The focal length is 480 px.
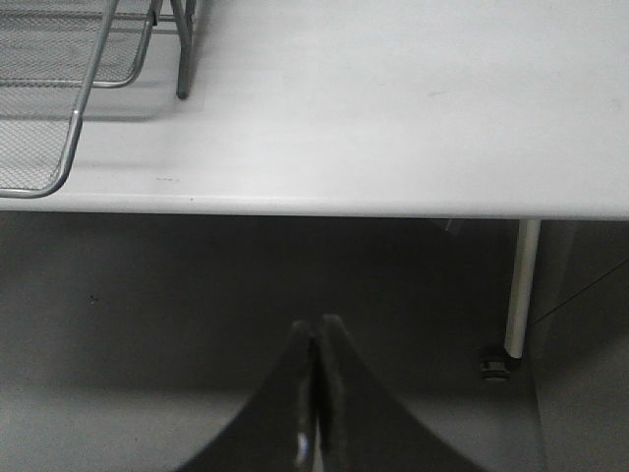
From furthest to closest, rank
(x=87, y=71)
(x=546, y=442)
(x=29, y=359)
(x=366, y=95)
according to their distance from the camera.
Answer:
(x=29, y=359)
(x=546, y=442)
(x=366, y=95)
(x=87, y=71)

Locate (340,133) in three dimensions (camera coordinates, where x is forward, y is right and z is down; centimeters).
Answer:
(45.5, 2.7, -8.6)

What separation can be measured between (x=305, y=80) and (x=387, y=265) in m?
0.787

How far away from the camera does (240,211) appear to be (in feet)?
1.409

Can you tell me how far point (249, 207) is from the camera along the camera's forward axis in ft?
1.399

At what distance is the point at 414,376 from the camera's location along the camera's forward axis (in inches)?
42.95

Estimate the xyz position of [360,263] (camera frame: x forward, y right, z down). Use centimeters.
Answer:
(120.9, 12.2, 9.6)

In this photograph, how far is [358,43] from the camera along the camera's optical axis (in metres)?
0.508

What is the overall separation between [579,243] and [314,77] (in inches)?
21.36

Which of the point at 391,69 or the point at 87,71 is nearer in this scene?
the point at 87,71

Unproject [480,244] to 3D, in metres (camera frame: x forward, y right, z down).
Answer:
(1.228, 0.426, 0.050)

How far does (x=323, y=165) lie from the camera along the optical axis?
0.439m

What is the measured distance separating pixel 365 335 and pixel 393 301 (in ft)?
0.358

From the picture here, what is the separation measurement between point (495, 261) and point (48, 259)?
1.115 meters

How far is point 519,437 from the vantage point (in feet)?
3.351

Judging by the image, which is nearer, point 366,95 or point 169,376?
point 366,95

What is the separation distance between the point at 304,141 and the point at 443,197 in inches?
5.38

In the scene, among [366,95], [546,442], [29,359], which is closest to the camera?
[366,95]

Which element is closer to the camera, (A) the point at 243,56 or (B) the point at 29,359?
(A) the point at 243,56

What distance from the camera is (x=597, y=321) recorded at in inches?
28.49

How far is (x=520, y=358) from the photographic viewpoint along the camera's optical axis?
1.062 metres

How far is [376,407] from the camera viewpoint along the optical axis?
7.5 centimetres
